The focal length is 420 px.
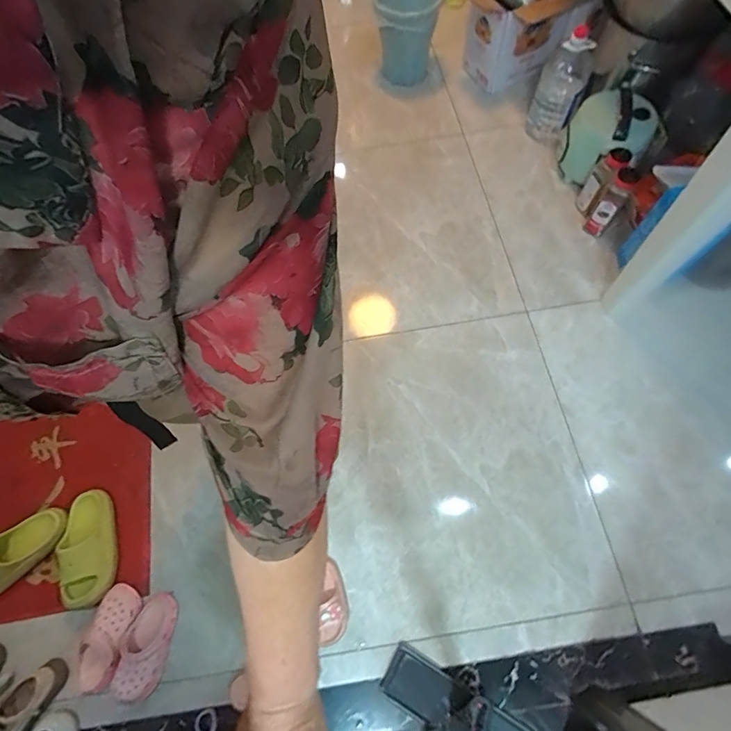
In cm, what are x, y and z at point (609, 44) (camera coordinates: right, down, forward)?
(73.1, -96.3, 124.7)

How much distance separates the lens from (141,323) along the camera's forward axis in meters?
0.19

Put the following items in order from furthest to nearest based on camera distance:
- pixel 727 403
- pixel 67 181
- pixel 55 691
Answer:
pixel 727 403
pixel 55 691
pixel 67 181

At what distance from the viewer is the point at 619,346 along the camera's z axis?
118.9cm

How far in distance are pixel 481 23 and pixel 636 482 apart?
154.2 centimetres

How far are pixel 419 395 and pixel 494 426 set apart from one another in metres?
0.22

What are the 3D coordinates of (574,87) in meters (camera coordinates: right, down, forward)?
(0.664, -0.883, 1.321)

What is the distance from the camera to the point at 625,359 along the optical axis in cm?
117.1

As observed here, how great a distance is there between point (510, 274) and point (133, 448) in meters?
1.23

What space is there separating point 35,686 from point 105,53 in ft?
4.35

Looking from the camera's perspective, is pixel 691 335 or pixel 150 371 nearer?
pixel 150 371

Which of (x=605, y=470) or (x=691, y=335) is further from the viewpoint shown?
(x=691, y=335)

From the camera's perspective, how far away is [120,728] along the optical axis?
93.3 cm

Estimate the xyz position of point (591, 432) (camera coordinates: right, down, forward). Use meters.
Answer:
(0.596, 0.177, 1.093)

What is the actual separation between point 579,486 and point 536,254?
71.8 cm

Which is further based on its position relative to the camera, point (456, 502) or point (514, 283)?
point (514, 283)

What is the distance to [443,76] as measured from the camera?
5.357ft

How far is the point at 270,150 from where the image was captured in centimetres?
16.5

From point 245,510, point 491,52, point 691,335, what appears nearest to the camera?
point 245,510

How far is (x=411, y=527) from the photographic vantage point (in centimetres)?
105.6

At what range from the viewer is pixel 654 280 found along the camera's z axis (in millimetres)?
1206

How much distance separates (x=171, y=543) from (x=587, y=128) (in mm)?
1689

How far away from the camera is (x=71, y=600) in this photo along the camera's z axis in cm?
98.3
